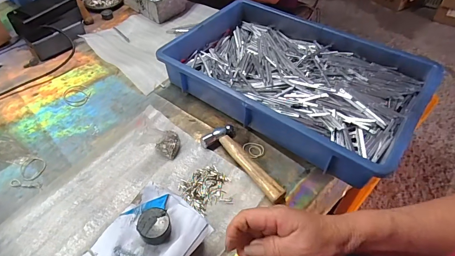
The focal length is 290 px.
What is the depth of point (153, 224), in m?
0.346
